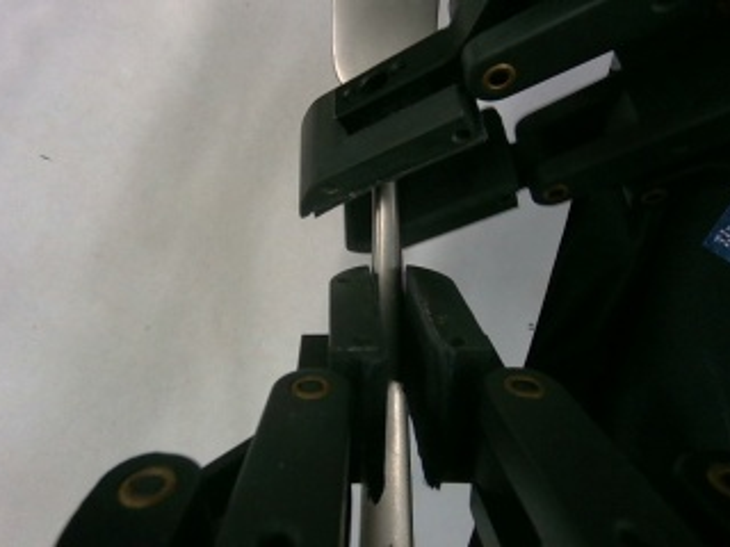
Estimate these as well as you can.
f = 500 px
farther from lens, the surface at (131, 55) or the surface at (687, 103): the surface at (131, 55)
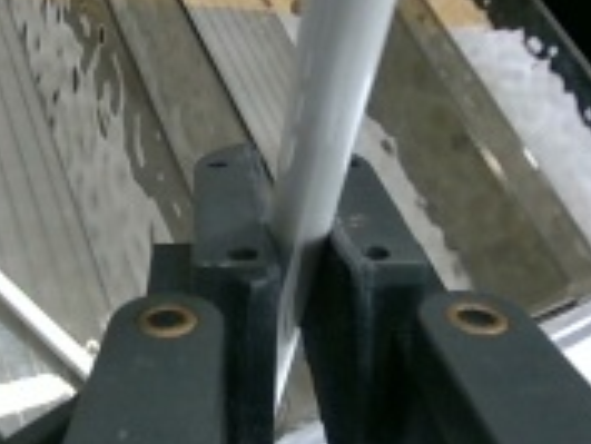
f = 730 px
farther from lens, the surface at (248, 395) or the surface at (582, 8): the surface at (582, 8)
